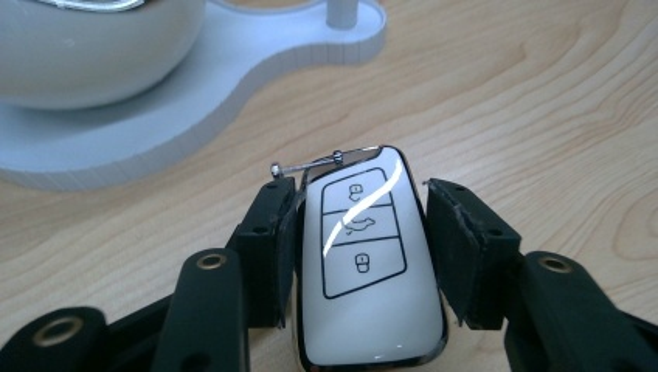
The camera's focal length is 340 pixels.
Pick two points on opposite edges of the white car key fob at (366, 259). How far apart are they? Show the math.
True size ~ 3.6 cm
Edges: (298, 267), (429, 252)
Apparent size = sqrt((429 - 298)**2 + (267 - 252)**2) = 132 px
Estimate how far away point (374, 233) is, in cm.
9.4
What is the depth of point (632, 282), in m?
0.135
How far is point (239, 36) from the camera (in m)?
0.214
